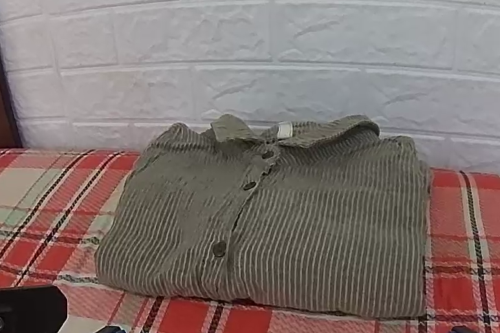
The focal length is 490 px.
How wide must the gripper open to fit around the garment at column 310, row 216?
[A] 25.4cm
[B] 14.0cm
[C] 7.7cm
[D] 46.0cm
A
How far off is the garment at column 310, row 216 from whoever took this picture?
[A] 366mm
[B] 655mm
A
